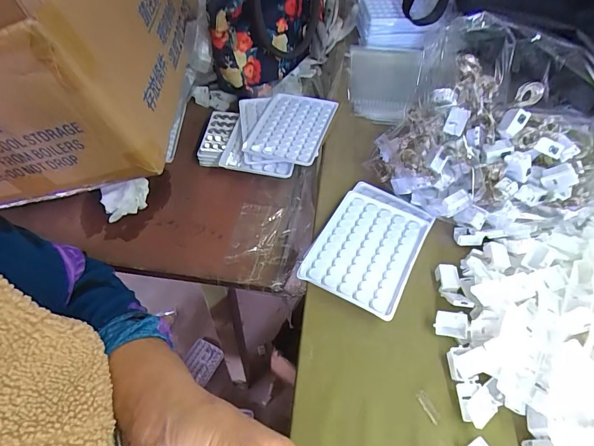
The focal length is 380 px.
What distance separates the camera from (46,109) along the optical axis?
0.331 meters

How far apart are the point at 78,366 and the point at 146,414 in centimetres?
5.6

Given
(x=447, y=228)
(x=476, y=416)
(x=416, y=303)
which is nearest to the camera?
(x=476, y=416)

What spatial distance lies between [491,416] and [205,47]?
1.745 feet

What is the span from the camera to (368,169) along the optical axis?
1.469ft

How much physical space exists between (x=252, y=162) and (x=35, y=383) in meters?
0.315

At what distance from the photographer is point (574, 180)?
13.64 inches

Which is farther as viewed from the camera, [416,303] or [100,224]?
[100,224]

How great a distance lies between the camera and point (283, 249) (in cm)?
42.9

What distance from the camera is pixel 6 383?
0.719ft

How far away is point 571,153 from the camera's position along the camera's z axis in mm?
386

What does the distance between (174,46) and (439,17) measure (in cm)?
38.6

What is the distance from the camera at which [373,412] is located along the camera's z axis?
295 millimetres

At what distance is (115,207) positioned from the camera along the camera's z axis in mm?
448

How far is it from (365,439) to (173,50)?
1.572 feet

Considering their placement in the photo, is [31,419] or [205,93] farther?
[205,93]

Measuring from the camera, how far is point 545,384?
0.286 m

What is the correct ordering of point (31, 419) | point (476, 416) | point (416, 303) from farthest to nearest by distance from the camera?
1. point (416, 303)
2. point (476, 416)
3. point (31, 419)

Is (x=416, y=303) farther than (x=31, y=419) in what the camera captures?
Yes

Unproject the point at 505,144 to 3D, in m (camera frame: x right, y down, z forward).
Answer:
(0.202, -0.075, 0.365)

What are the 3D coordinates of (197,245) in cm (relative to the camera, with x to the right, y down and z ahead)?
(-11.5, 2.6, 43.3)

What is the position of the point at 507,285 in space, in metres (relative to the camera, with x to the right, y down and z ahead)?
(0.178, 0.053, 0.319)

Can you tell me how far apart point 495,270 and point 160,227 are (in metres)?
0.363
